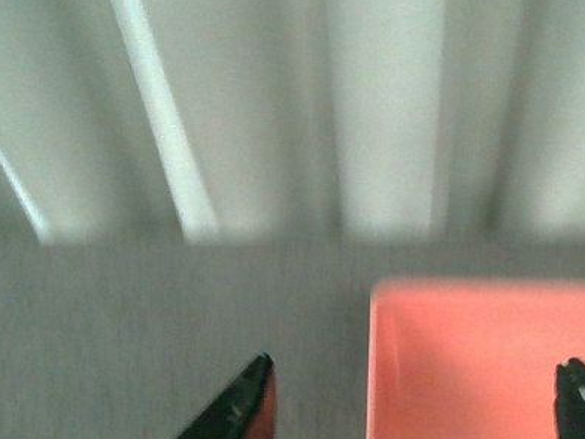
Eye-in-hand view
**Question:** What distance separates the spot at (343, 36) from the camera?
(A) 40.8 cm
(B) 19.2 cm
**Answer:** A

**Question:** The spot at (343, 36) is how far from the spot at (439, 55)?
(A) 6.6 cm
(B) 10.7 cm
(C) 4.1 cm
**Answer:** A

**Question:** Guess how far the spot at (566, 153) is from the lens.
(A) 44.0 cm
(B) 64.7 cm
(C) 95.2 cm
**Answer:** A

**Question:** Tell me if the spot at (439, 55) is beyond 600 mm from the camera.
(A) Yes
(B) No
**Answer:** B

